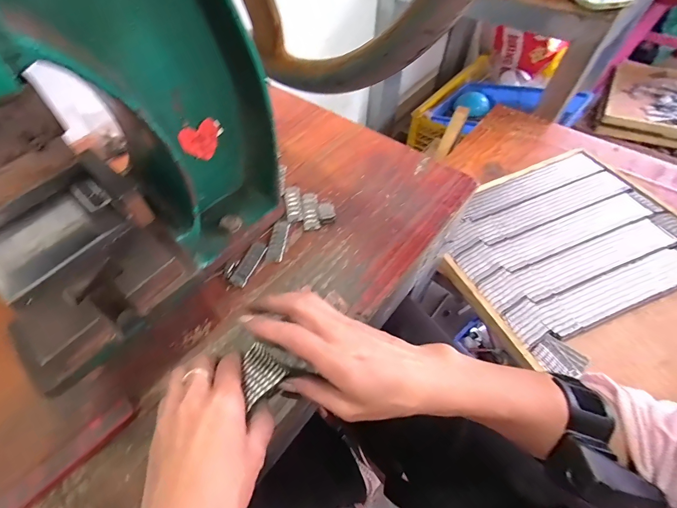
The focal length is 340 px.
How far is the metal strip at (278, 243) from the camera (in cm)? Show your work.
Endpoints: (284, 218), (272, 262)
Physical size: about 5.0 cm
Size in the image = sqrt((284 - 272)^2 + (262 - 218)^2) = 46 px
Depth = focal length * physical size / size in the image = 340 * 5.0 / 46 = 37.0 cm
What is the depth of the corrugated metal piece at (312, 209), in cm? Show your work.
Endpoints: (308, 192), (312, 230)
Physical size: about 4.5 cm
Size in the image = sqrt((312 - 308)^2 + (230 - 192)^2) = 38 px
Depth = focal length * physical size / size in the image = 340 * 4.5 / 38 = 40.3 cm
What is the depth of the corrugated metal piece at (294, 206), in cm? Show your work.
Endpoints: (291, 186), (294, 223)
Physical size: about 4.4 cm
Size in the image = sqrt((294 - 291)^2 + (223 - 186)^2) = 37 px
Depth = focal length * physical size / size in the image = 340 * 4.4 / 37 = 40.4 cm
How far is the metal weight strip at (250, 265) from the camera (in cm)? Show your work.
Endpoints: (263, 243), (233, 285)
Physical size: about 5.5 cm
Size in the image = sqrt((263 - 233)^2 + (285 - 243)^2) = 52 px
Depth = focal length * physical size / size in the image = 340 * 5.5 / 52 = 36.0 cm
